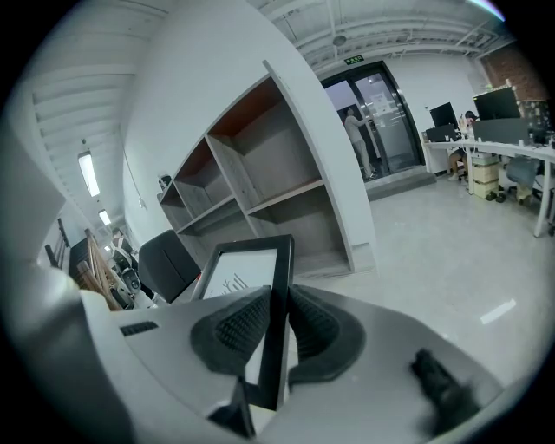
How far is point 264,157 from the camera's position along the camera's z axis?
42.1 centimetres

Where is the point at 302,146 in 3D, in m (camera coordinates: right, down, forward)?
(0.065, -0.229, 0.360)

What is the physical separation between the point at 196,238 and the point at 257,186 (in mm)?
623

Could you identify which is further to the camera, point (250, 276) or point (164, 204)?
point (164, 204)

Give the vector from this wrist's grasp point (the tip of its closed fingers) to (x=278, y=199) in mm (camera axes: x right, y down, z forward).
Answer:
(2, -109, 226)

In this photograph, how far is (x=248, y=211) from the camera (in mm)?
389

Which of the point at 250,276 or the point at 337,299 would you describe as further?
the point at 250,276

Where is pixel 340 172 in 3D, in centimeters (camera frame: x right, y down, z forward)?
(17.9, -14.9, 35.8)

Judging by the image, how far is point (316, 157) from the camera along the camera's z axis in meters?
0.254

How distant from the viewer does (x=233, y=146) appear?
41.1 cm

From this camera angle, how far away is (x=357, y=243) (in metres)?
0.436

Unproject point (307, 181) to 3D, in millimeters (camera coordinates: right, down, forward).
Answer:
(83, -126, 395)

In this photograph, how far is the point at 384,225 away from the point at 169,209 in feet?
7.529

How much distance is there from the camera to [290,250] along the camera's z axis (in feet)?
0.436

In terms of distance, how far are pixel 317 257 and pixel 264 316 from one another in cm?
42.2

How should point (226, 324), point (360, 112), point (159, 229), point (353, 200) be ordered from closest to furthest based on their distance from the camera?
point (226, 324)
point (353, 200)
point (159, 229)
point (360, 112)

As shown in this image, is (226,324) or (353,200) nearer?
(226,324)

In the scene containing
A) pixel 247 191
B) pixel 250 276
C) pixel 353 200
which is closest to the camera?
pixel 250 276

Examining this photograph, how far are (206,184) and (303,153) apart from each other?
0.486m

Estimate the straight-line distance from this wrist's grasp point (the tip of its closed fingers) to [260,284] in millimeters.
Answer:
21

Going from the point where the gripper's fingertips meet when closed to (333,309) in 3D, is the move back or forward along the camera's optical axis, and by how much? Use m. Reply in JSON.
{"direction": "back", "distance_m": 0.040}

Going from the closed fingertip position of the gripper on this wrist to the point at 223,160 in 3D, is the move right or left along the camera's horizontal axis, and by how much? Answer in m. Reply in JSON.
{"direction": "left", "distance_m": 0.168}

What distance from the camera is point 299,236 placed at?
1.685 feet

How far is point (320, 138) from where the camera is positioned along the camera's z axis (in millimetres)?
333

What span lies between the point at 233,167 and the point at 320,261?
0.442 meters

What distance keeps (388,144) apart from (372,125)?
525 millimetres

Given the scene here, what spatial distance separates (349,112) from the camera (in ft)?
6.628
